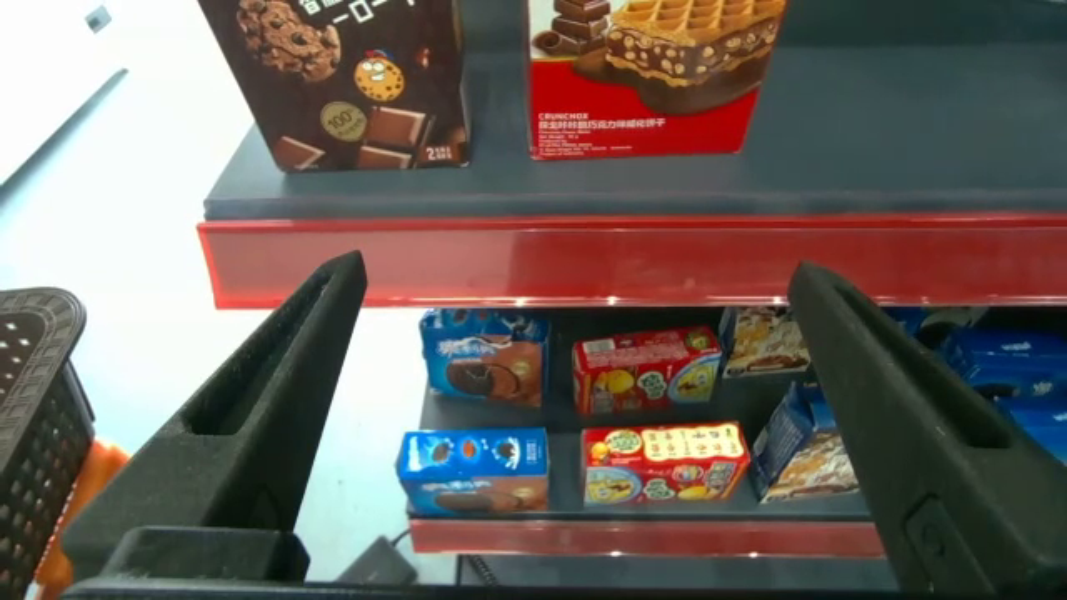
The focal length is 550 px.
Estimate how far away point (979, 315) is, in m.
0.524
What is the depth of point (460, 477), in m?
0.482
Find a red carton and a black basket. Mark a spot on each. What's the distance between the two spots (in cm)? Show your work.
Red carton: at (676, 460), depth: about 48.2 cm
Black basket: at (50, 472), depth: about 27.3 cm
Offset across the image: about 37.5 cm
Depth offset = 48.2 - 27.3 = 20.9 cm
Distance = sqrt(offset across the image^2 + depth offset^2) = sqrt(37.5^2 + 20.9^2) = 42.9 cm
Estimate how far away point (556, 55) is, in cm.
20.8
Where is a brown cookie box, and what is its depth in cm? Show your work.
Pixel: (317, 105)
Opposite edges: (239, 85), (460, 85)
Size in pixels = 460 - 239 = 221 px
Actual size: about 8.7 cm
Distance = focal length * actual size / size in pixels = 550 * 8.7 / 221 = 21.7 cm
